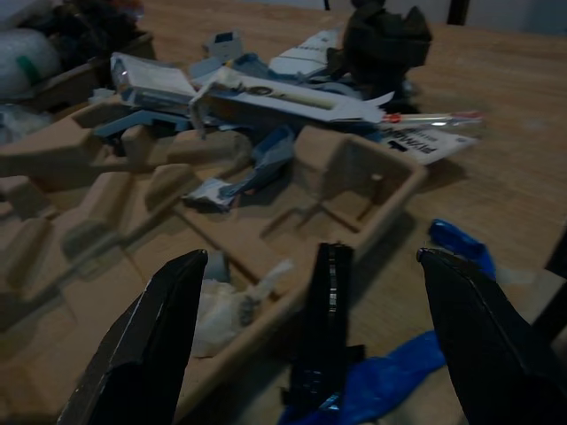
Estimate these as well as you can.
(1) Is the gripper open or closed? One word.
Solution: Open
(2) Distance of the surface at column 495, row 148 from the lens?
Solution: approx. 0.280 metres
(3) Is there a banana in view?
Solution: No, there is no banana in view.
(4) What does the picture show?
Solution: A dim view of a wooden surface holding a molded tan tray with scraps and packaging, along with blue and black items, seen between two dark gripper fingers.
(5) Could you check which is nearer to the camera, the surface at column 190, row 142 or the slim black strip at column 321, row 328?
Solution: the slim black strip at column 321, row 328
